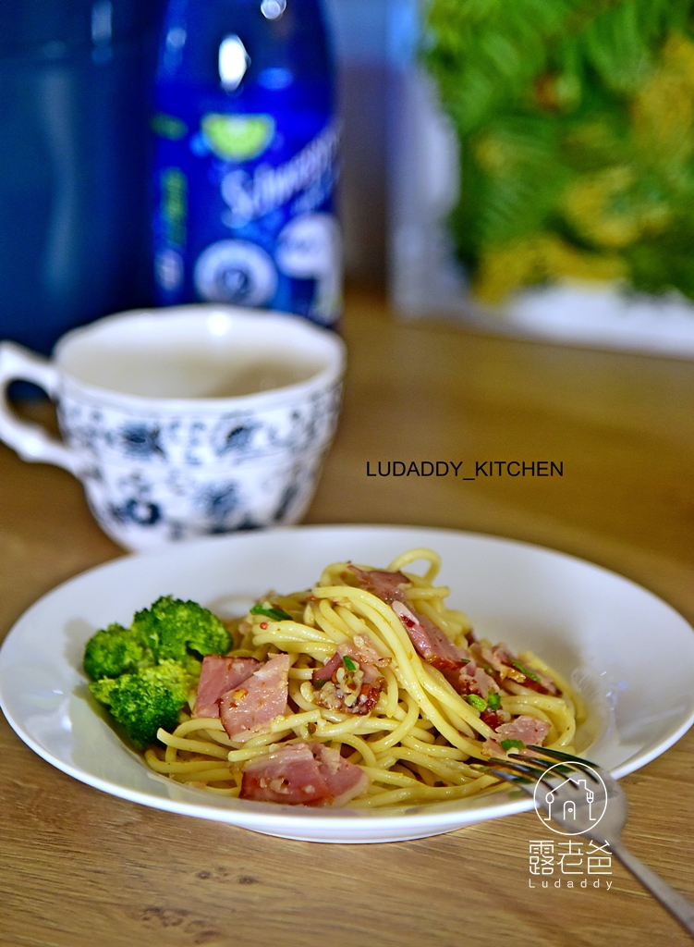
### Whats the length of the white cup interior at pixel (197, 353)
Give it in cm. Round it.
11

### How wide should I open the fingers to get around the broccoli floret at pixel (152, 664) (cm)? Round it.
4

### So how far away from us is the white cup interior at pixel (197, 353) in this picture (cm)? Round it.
65

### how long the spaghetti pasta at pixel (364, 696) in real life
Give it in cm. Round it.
13

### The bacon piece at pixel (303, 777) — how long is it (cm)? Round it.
4

